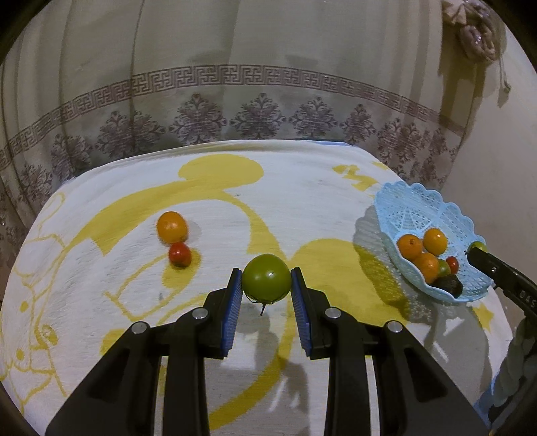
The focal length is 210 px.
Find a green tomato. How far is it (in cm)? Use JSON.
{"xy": [265, 276], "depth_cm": 11.1}
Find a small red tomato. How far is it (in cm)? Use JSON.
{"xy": [180, 255], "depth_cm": 20.0}
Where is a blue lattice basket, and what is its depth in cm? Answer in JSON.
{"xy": [412, 209], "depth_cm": 27.8}
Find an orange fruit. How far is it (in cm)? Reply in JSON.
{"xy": [409, 244], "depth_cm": 20.7}
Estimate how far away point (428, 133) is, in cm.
64.0
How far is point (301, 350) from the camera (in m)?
0.157
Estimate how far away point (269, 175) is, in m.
0.354
